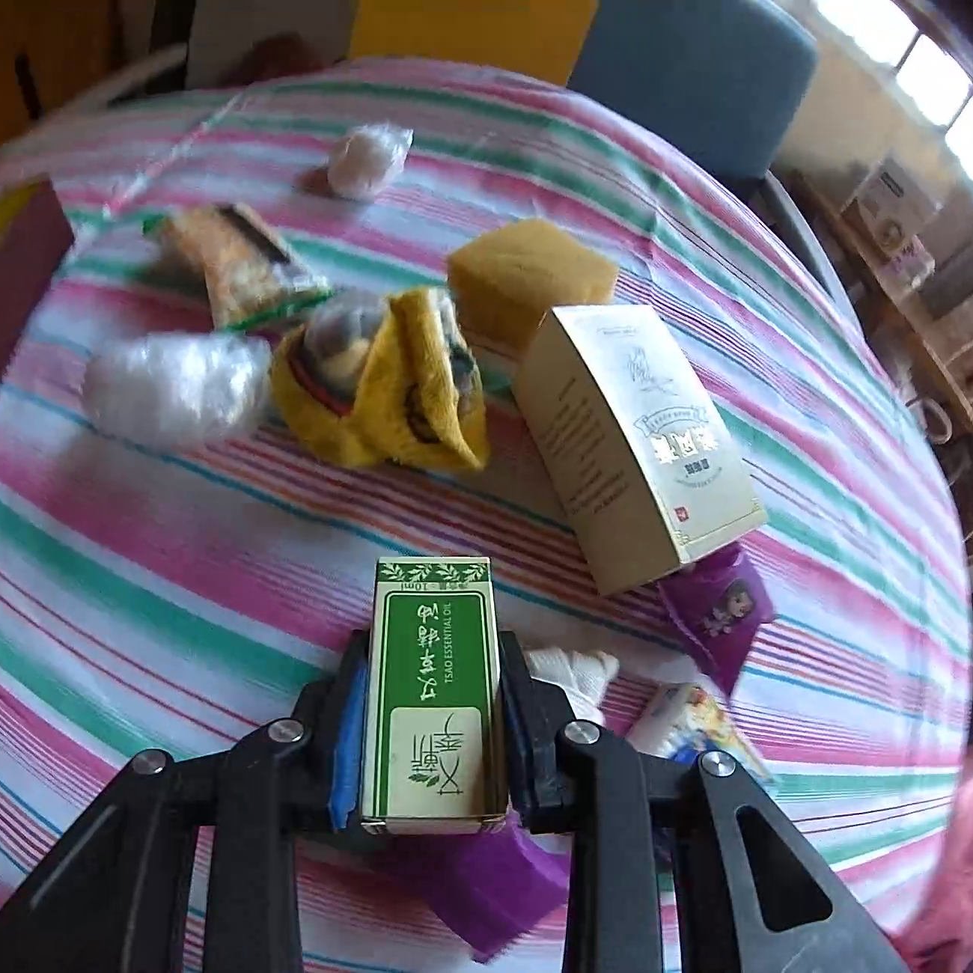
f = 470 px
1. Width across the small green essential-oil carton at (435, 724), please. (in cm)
2.9 cm
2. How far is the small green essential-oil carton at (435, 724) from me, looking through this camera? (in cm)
9.4 cm
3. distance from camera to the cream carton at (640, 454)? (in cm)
13.7 cm
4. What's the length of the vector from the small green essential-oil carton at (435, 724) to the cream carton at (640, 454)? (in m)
0.103 m
